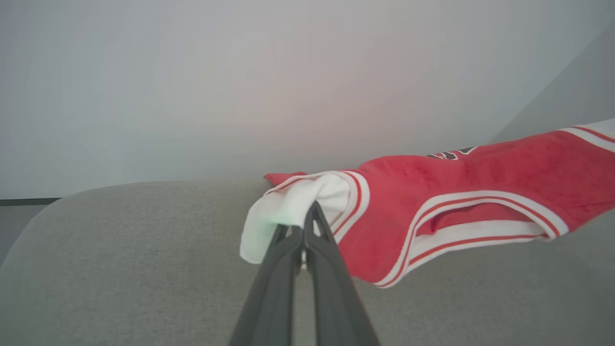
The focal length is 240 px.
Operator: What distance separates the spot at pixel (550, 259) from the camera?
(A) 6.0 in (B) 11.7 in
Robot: (B) 11.7 in
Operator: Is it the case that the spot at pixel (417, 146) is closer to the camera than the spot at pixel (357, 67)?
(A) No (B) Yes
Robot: (A) No
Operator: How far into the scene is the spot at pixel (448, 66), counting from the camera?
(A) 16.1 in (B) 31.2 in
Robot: (A) 16.1 in
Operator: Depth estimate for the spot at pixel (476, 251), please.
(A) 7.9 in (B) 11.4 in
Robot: (B) 11.4 in
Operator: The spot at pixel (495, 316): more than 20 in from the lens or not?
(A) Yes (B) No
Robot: (B) No
